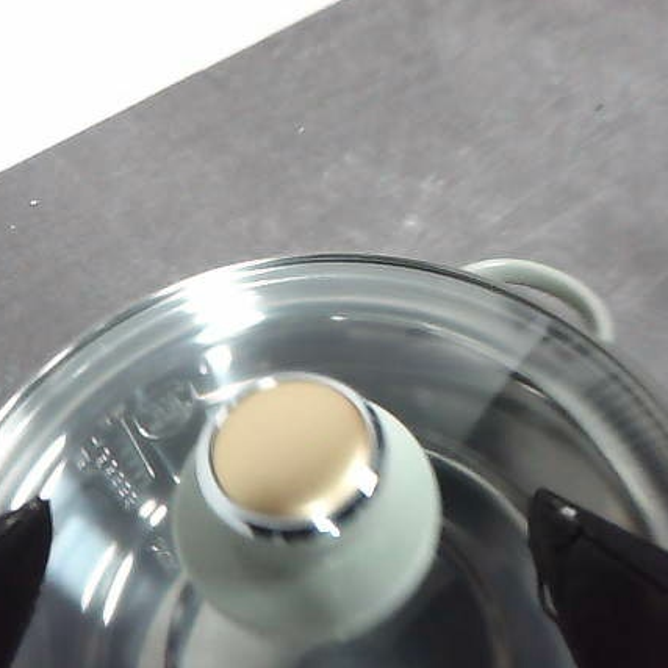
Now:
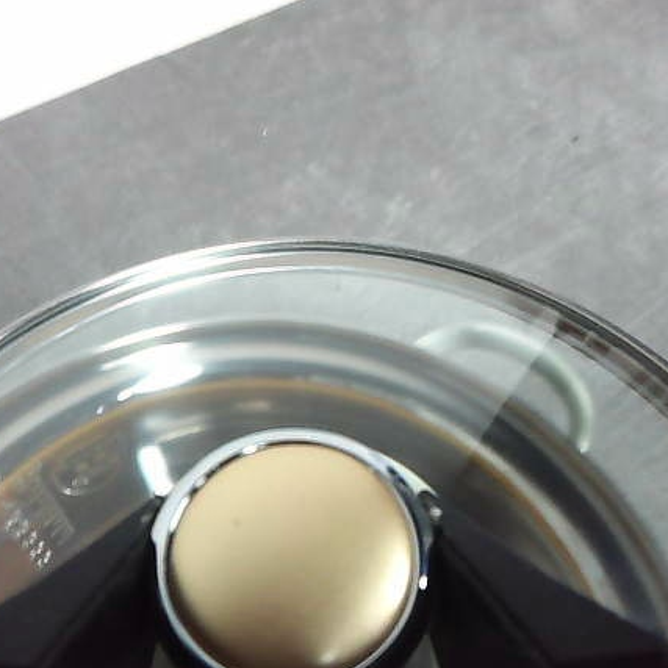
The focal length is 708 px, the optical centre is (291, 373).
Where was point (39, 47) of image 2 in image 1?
[92, 72]
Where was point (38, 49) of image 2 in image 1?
[90, 74]
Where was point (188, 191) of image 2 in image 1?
[234, 189]
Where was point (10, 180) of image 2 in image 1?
[73, 194]
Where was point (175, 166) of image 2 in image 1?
[221, 168]
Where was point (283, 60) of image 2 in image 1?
[314, 63]
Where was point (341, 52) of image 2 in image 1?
[368, 51]
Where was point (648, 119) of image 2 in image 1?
out of view
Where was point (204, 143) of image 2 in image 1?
[245, 145]
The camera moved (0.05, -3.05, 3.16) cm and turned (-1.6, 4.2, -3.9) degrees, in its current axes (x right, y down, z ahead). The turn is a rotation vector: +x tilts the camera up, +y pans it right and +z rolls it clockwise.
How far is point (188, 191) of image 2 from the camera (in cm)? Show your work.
Same point in image 1: (234, 189)
Lens distortion: small
Corrected for the turn = (234, 189) rotated by (1.6, -4.2, 3.9) degrees = (194, 161)
Disparity in y = 161 − 191 = -30 px
Pixels from centre = 161 − 373 = -212 px
Depth = (focal length × move down − pixels from centre × move ahead) ÷ disparity = (708 × (-3.05) − (-212) × 3.16) ÷ (-30) = (-2159.4 − (-669.92)) ÷ (-30) = -1489.48 ÷ (-30) = 49.6 cm
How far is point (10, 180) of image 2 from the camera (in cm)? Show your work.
Same point in image 1: (73, 194)
Lens distortion: small
Corrected for the turn = (73, 194) rotated by (1.6, -4.2, 3.9) degrees = (27, 151)
Disparity in y = 151 − 180 = -29 px
Pixels from centre = 151 − 373 = -222 px
Depth = (focal length × move down − pixels from centre × move ahead) ÷ disparity = (708 × (-3.05) − (-222) × 3.16) ÷ (-29) = (-2159.4 − (-701.52)) ÷ (-29) = -1457.88 ÷ (-29) = 50.3 cm
